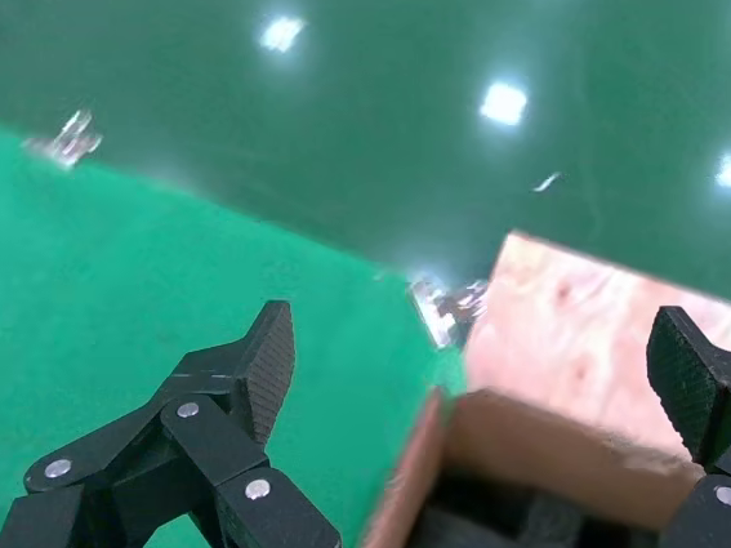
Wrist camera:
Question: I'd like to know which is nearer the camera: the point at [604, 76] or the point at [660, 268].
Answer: point at [660, 268]

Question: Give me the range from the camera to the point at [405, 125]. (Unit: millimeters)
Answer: 617

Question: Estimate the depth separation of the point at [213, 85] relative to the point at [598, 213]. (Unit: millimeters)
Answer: 136

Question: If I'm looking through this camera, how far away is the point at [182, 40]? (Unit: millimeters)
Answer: 715

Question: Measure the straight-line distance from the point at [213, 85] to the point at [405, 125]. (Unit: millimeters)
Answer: 232

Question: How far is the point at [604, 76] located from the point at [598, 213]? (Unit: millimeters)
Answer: 172

